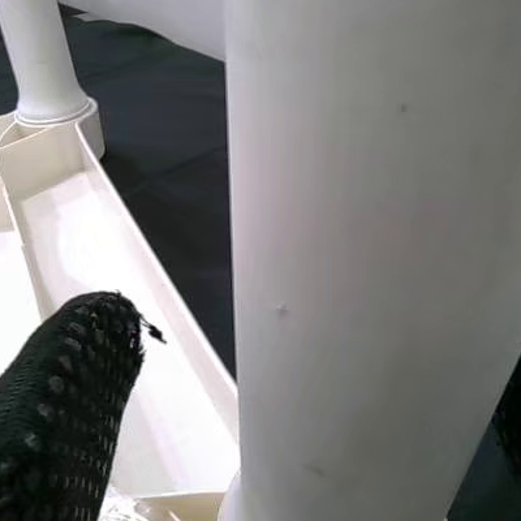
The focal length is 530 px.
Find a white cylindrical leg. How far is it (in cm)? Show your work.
Position in the image: (51, 97)
Endpoints: (8, 52), (66, 39)
Span in the image = √((66 - 8)² + (52 - 39)²) = 59 px
Actual span ≈ 3.4 cm
Distance = focal length × actual span / span in the image = 530 × 3.4 / 59 = 30.5 cm
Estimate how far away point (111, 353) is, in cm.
8.3
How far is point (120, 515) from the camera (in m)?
0.140
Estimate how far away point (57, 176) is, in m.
0.317
